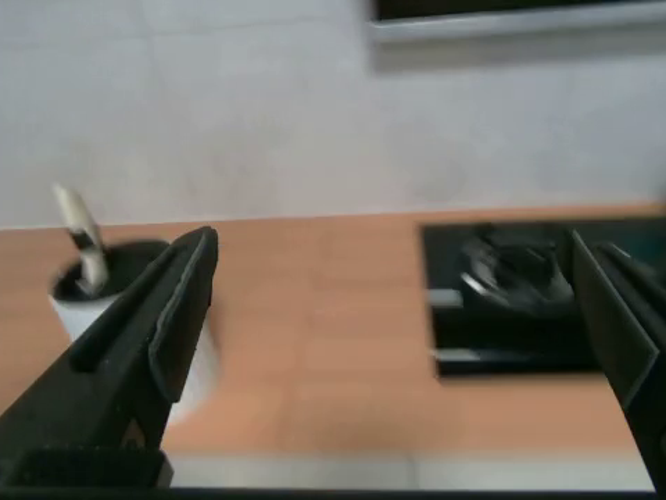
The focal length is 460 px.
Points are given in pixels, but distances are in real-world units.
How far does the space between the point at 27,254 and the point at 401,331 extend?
2.686 feet

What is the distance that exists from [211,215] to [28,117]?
0.409m

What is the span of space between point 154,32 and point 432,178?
1.953 ft

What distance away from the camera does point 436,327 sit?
66.1 centimetres

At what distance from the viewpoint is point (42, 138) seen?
3.199 feet

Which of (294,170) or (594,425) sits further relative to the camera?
(294,170)

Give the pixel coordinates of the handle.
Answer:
(79,232)

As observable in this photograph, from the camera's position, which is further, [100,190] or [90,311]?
[100,190]

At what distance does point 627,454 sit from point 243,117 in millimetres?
820

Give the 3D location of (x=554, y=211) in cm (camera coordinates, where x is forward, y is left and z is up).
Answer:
(91.5, -46.2, 7.9)

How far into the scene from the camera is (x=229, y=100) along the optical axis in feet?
2.913

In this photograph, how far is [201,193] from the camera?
3.337 ft

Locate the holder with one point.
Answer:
(83, 317)

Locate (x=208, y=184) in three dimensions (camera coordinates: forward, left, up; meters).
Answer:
(1.001, 0.268, 0.143)

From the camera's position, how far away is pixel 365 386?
1.914 ft

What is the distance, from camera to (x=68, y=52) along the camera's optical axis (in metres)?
0.868

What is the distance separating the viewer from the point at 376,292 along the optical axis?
0.744 meters

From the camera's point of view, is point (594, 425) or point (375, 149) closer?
point (594, 425)

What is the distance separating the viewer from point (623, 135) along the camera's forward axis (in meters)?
0.861
